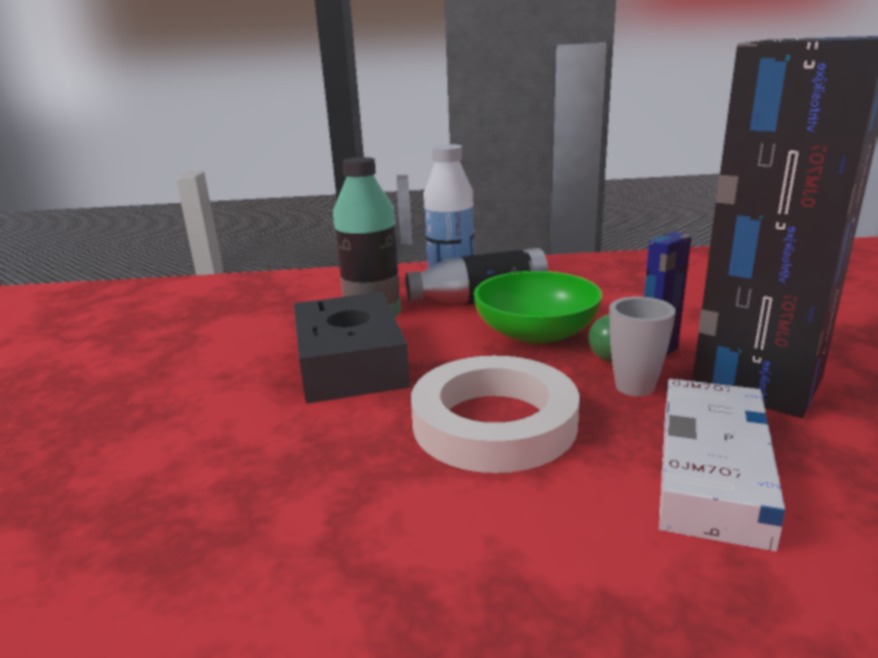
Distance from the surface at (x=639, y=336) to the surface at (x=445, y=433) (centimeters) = 15.9
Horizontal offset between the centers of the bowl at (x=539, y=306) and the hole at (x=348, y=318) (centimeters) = 17.0
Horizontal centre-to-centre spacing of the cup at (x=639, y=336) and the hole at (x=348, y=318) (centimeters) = 23.5
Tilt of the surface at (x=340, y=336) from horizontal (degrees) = 1
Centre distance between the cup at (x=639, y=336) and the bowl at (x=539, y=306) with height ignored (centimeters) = 12.4
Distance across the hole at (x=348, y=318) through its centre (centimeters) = 3.7
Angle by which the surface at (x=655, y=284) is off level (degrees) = 90
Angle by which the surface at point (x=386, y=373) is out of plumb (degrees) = 0
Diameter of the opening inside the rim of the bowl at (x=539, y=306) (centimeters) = 10.7
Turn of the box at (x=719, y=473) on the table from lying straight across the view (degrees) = 71
